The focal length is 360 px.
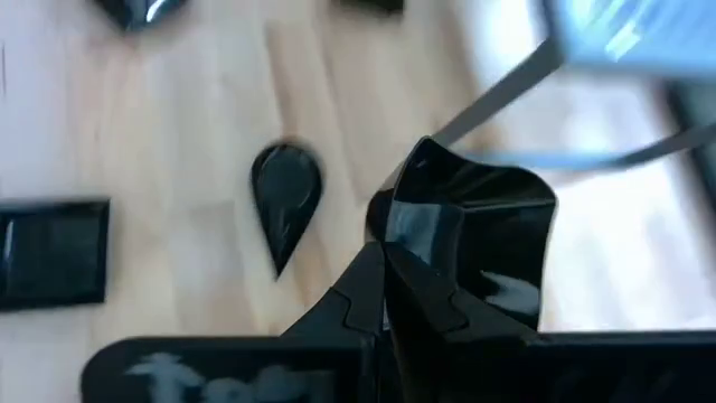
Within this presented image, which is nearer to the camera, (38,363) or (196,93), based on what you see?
(38,363)

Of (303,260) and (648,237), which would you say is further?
(648,237)

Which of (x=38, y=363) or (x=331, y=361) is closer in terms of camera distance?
(x=331, y=361)

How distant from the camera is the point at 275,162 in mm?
270

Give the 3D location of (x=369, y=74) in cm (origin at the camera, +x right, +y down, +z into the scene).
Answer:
(1.2, -11.0, 31.7)

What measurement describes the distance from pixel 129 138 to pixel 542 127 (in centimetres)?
36.6

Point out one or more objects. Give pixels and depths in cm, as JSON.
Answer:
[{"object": "square black dish", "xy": [476, 242], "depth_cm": 15.2}, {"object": "teardrop plate", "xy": [284, 196], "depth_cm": 26.4}]

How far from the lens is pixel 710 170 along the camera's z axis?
15.88 inches

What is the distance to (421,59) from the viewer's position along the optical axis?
335 millimetres

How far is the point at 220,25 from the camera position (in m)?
0.28

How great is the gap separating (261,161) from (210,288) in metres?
0.10

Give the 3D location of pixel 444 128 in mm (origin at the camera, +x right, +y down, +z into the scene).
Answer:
(59, -48, 243)

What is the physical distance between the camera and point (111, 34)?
0.26m

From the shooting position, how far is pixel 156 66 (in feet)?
0.87

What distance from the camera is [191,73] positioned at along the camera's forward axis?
0.27 meters

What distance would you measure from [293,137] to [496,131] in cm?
19.4

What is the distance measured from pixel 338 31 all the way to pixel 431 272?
0.28m

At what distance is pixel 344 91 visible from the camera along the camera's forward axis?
308 millimetres
